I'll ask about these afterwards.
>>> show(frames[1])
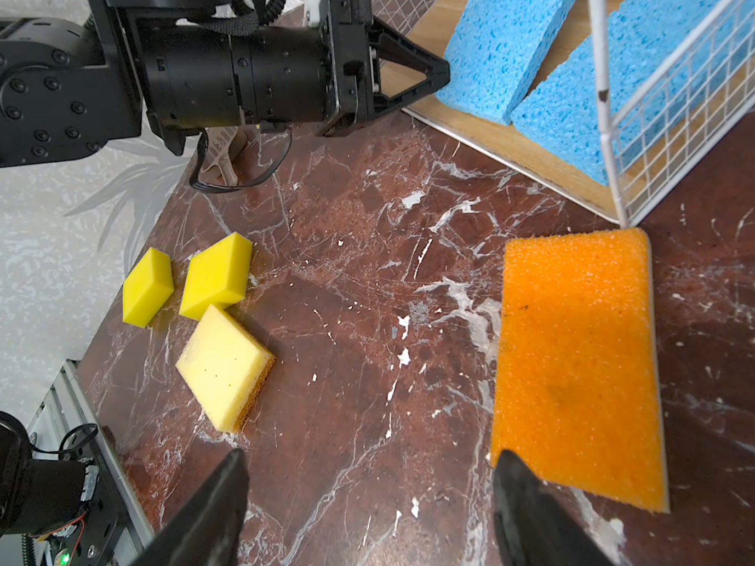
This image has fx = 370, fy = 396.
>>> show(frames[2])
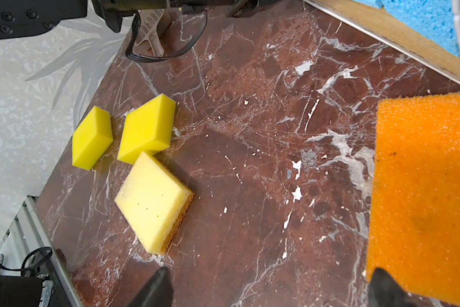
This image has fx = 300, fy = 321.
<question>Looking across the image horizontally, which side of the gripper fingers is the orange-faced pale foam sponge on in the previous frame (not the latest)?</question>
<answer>right</answer>
